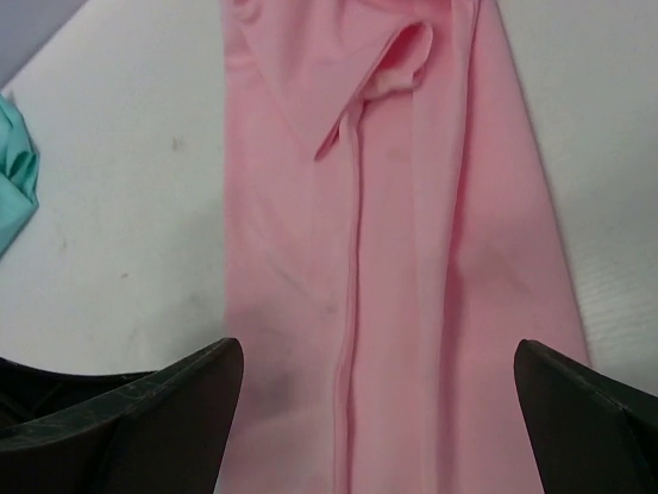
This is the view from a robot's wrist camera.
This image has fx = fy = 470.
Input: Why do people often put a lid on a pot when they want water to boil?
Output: A lid traps heat and steam, so the water comes to a boil faster.
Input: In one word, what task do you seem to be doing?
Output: Folding
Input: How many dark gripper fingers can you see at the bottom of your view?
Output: Two gripper fingers
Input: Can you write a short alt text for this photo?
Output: A robot gripper hovers over a partly folded pink cloth on a pale surface, with a bit of teal fabric at the left edge.
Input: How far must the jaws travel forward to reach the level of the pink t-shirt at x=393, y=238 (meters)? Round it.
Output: 0.12m
